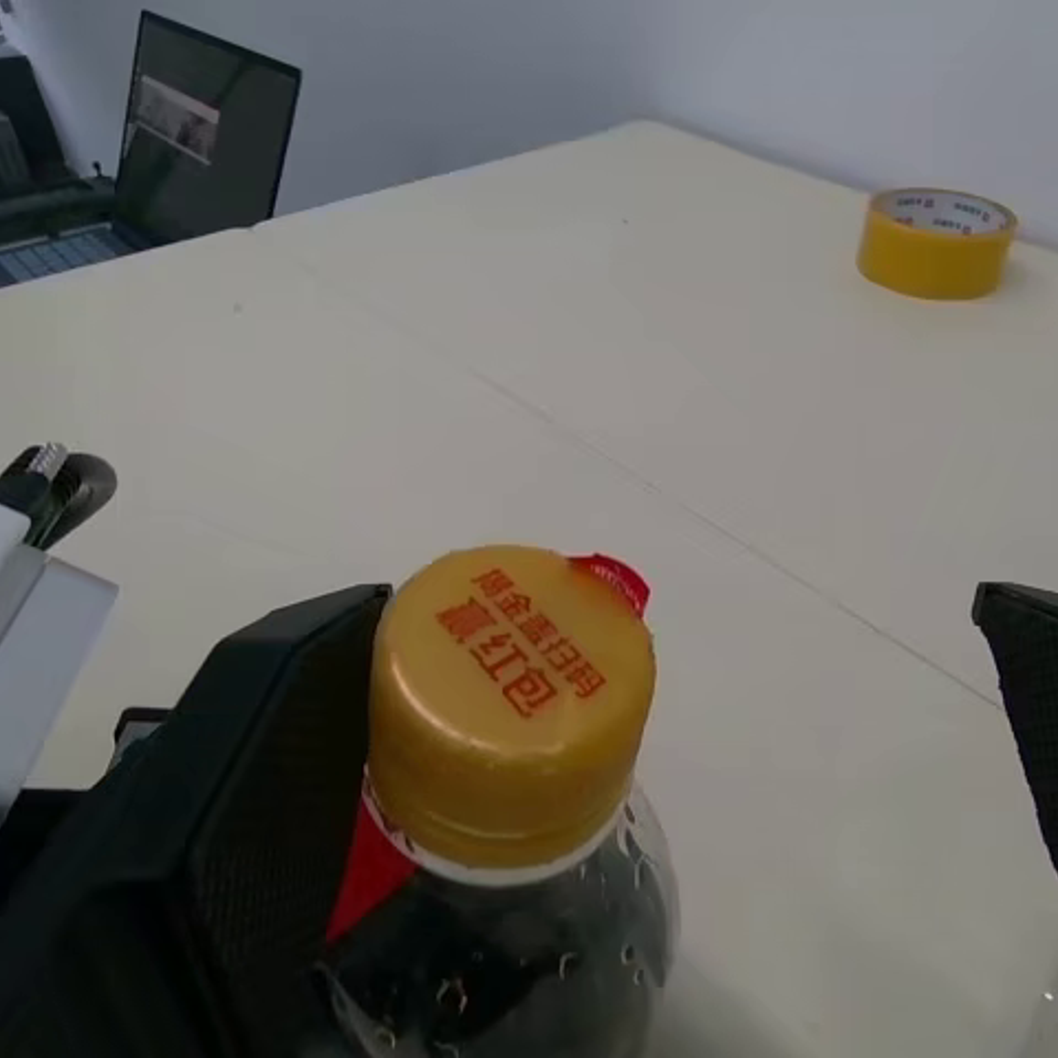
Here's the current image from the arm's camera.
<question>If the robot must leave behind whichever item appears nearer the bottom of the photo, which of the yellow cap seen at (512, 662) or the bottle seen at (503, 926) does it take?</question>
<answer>the yellow cap</answer>
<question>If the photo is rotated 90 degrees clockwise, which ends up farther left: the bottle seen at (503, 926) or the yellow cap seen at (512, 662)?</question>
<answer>the bottle</answer>
